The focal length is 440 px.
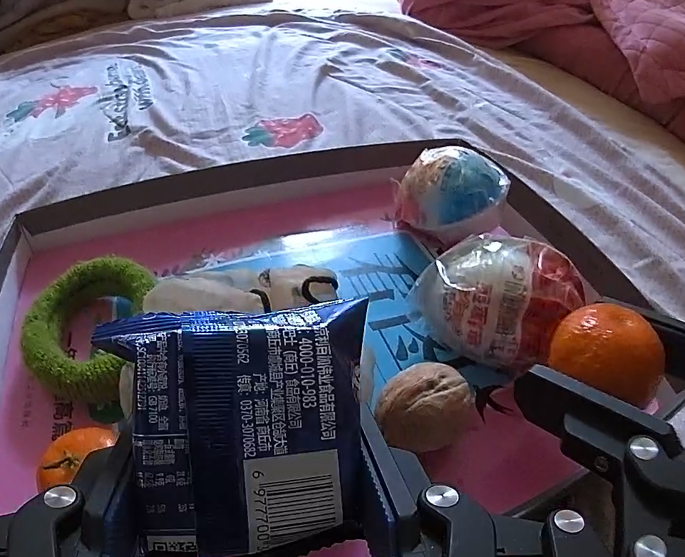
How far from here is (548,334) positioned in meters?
0.156

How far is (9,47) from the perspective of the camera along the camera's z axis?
770mm

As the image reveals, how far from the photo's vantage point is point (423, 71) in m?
0.488

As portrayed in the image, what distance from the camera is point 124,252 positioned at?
8.84 inches

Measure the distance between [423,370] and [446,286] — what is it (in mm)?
37

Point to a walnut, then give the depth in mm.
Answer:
[427,409], 137 mm

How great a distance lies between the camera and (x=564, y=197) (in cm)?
30.7

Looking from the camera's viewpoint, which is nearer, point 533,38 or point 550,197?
point 550,197

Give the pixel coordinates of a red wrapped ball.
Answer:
(501,309)

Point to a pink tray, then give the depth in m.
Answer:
(191, 230), 0.243 m

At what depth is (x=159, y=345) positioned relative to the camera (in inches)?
3.33

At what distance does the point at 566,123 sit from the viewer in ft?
1.374

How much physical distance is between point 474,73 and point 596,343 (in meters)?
0.504

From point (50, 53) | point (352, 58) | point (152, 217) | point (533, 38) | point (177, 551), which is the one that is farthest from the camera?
point (533, 38)

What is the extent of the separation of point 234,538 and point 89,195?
0.724 feet

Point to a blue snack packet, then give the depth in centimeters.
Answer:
[244, 422], 8.7 centimeters

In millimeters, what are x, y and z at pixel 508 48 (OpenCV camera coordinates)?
(333, -428, 714)

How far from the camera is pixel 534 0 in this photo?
629 mm

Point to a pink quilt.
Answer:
(656, 22)

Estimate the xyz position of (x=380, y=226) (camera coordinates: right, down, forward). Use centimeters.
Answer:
(2.3, -3.0, 25.8)

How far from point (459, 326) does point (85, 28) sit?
3.800ft

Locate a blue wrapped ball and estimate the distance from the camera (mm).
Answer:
[452,193], 209 mm

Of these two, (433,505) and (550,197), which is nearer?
(433,505)
